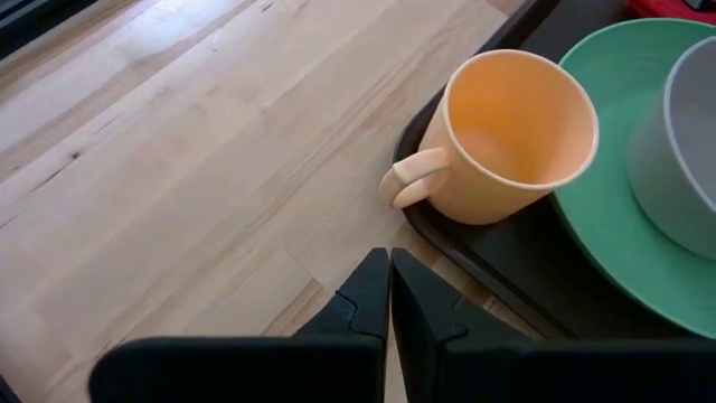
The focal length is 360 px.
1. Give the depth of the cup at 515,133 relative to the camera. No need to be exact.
~26 cm
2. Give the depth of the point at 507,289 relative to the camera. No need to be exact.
~25 cm
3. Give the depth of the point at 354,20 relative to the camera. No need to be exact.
~33 cm
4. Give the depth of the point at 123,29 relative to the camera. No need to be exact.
~30 cm
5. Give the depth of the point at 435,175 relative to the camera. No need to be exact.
~22 cm
